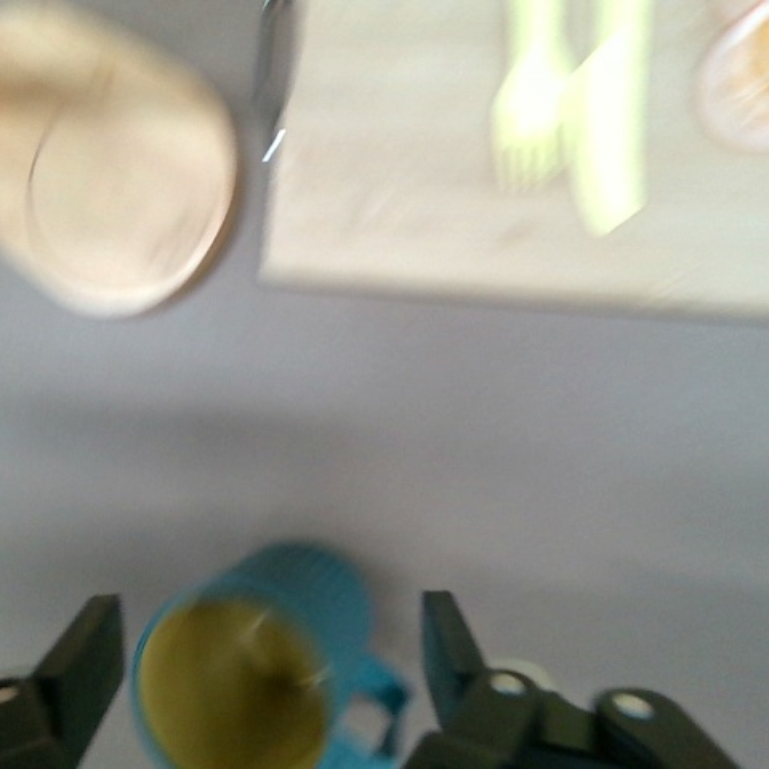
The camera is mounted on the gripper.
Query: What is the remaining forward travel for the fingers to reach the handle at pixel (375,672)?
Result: Estimated 12.1 cm.
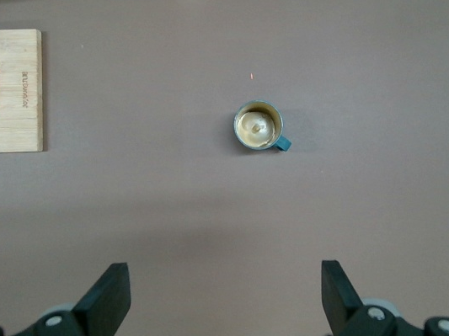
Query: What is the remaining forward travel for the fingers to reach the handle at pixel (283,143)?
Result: Estimated 43.4 cm.
